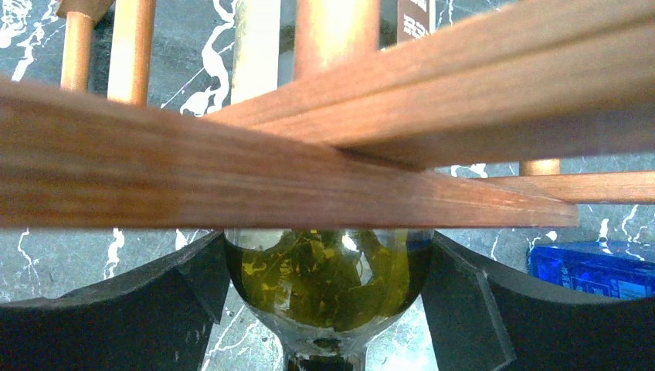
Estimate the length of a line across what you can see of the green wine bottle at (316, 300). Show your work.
Real size ≈ 5.4 cm
Edges: (242, 300), (415, 300)
Size in the image = 415 - 242 = 173 px
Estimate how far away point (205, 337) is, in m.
0.114
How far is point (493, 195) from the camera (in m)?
0.070
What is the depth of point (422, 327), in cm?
19.9
